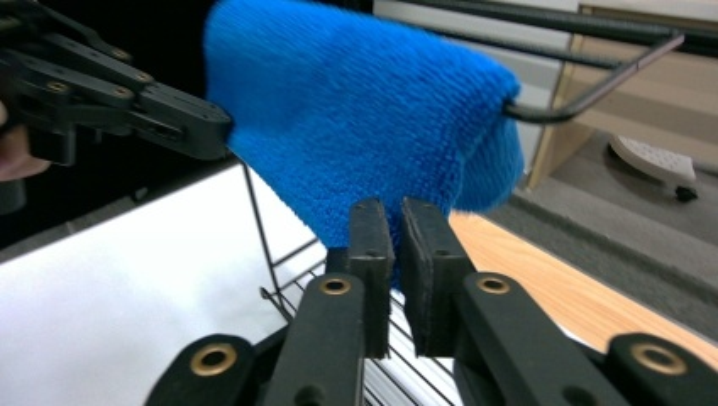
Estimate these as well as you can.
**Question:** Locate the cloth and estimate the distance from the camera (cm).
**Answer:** 364,109, 13 cm

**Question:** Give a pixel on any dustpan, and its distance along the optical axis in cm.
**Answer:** Not in this picture

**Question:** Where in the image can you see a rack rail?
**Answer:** 593,93

